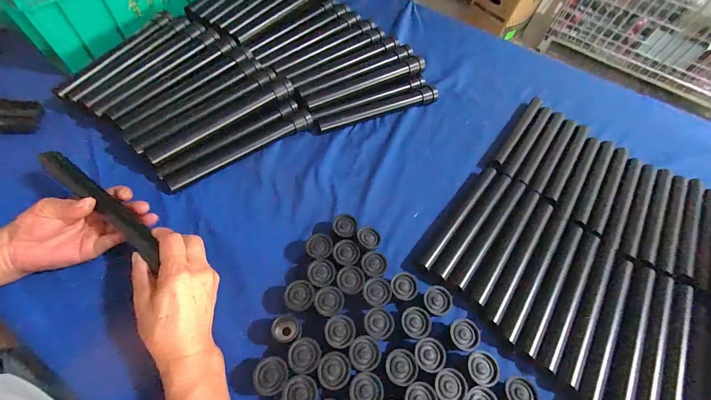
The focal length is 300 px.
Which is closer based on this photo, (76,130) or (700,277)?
(700,277)

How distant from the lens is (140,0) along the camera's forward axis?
0.544 m

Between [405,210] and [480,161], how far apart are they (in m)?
0.175

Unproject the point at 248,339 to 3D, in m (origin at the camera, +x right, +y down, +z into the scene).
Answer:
(-0.128, 0.166, 0.360)

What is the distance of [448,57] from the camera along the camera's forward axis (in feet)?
2.331

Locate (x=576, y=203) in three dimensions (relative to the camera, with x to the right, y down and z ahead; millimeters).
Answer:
(349, 6, 475)

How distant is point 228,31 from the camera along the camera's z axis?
55.0 cm

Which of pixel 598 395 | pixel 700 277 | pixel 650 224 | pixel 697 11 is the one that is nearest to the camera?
pixel 598 395

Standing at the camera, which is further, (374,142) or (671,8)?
(671,8)

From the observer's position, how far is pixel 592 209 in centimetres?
47.2

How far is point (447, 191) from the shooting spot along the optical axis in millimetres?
499

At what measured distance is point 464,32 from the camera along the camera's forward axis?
2.556ft

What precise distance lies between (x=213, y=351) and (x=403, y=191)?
1.109 ft

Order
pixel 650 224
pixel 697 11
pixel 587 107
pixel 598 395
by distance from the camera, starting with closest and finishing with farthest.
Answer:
pixel 598 395, pixel 650 224, pixel 587 107, pixel 697 11

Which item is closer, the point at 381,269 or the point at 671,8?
the point at 381,269

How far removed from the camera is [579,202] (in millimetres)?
477

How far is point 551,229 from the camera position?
1.476 feet

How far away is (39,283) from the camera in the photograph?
35.7cm

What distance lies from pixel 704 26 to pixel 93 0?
2.247 meters

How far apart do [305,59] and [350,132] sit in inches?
6.75

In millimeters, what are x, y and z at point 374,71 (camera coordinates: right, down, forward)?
(36, -241, 563)

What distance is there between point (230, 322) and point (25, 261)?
0.777ft

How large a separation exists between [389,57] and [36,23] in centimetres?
56.2
